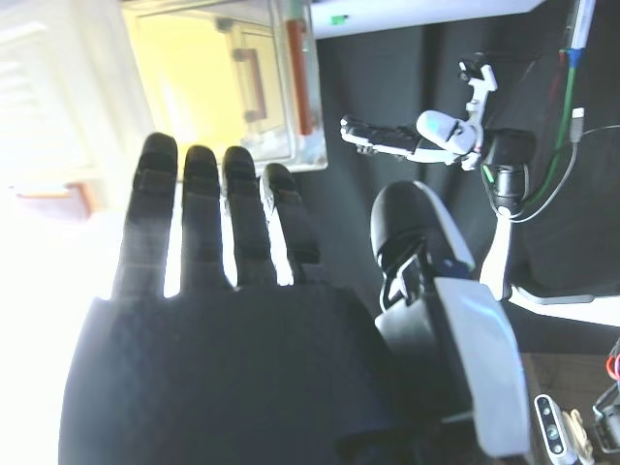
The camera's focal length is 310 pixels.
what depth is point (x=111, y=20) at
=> approx. 152 millimeters
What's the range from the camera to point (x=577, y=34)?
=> approx. 379 millimeters
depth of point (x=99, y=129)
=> approx. 169 millimeters
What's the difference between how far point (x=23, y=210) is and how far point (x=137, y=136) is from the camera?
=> approx. 38 millimeters
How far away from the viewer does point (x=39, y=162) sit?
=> approx. 191 millimeters
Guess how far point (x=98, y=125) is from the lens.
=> approx. 168 millimeters
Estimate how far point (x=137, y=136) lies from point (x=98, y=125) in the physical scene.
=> approx. 21 millimeters
